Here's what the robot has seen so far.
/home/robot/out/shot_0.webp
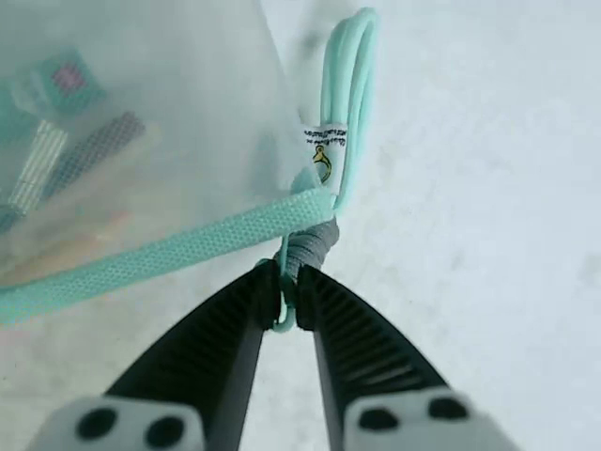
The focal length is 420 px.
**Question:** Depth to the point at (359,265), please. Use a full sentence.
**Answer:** The depth of the point at (359,265) is 214 mm.

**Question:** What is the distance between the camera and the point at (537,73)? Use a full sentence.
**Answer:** The distance from the camera to the point at (537,73) is 238 mm.

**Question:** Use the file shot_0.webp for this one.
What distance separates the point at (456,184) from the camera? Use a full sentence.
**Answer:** In camera coordinates, the point at (456,184) has a depth of 227 mm.

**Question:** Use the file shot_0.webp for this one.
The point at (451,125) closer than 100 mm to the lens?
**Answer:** No.

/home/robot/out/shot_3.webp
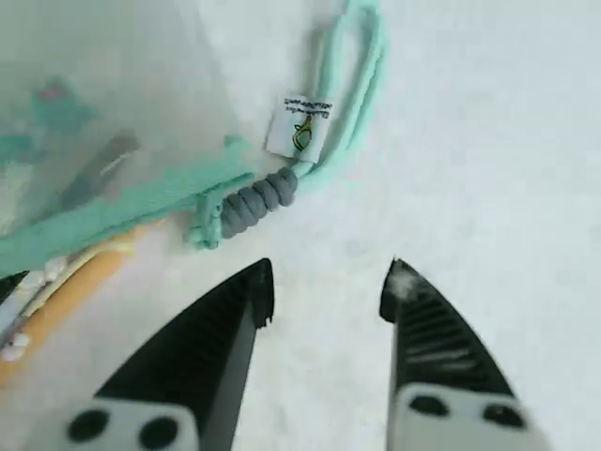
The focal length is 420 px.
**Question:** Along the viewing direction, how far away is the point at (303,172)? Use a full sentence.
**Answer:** The distance between the camera and the point at (303,172) comes out to 212 mm.

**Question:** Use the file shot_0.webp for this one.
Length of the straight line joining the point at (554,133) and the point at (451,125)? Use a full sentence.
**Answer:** The real-world distance between the point at (554,133) and the point at (451,125) is approximately 65 mm.

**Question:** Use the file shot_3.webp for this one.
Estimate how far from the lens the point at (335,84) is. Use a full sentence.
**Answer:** The point at (335,84) lies at roughly 218 mm from the camera.

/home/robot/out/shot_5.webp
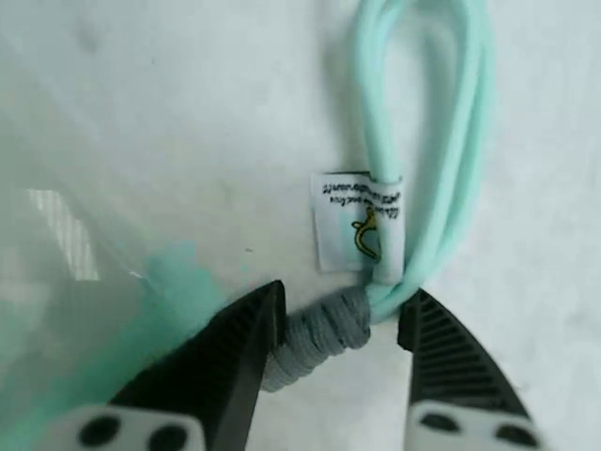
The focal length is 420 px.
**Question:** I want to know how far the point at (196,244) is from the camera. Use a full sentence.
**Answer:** The depth of the point at (196,244) is 142 mm.

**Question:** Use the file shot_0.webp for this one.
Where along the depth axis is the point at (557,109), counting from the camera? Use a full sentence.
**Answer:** In camera coordinates, the point at (557,109) has a depth of 241 mm.

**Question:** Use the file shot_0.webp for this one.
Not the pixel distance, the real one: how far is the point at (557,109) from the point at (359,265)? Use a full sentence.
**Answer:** The actual distance between the point at (557,109) and the point at (359,265) is close to 146 mm.

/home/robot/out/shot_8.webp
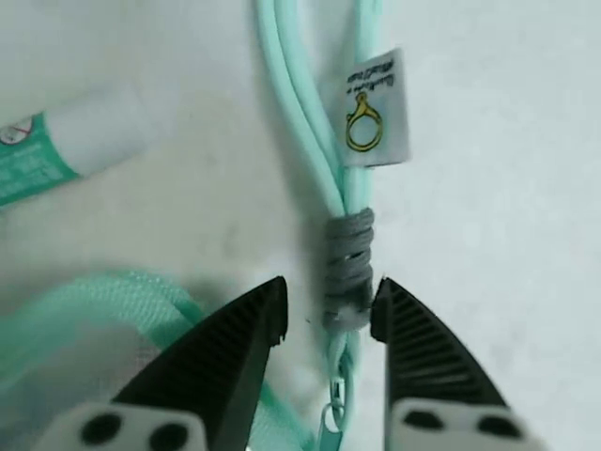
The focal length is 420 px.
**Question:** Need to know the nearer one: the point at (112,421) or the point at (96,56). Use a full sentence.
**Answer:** Between the point at (112,421) and the point at (96,56), the one that comes first in depth is the point at (112,421).

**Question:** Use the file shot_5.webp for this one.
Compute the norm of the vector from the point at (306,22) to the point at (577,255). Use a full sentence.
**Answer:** Between the point at (306,22) and the point at (577,255), the distance is 111 mm.

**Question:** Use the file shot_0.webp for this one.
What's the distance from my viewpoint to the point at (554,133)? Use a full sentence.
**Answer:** The point at (554,133) has a depth from the camera of 241 mm.

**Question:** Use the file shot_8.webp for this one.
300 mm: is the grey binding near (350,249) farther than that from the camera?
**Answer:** No.

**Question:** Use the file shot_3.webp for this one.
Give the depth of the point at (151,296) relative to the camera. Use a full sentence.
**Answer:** The point at (151,296) has a depth from the camera of 202 mm.

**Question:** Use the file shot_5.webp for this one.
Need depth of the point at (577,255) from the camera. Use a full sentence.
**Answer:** The point at (577,255) has a depth from the camera of 136 mm.

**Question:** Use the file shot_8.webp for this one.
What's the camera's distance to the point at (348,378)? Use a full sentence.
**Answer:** Looking through the camera, the point at (348,378) is about 151 mm away.

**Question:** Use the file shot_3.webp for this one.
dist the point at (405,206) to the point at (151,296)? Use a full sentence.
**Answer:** As the crow flies, the point at (405,206) to the point at (151,296) is 135 mm.

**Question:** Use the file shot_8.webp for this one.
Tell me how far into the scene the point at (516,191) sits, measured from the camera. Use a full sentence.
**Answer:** The z-distance from the camera to the point at (516,191) is 167 mm.

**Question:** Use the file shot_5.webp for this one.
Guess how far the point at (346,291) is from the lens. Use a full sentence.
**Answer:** Judging by eye, the point at (346,291) is 142 mm from the camera.

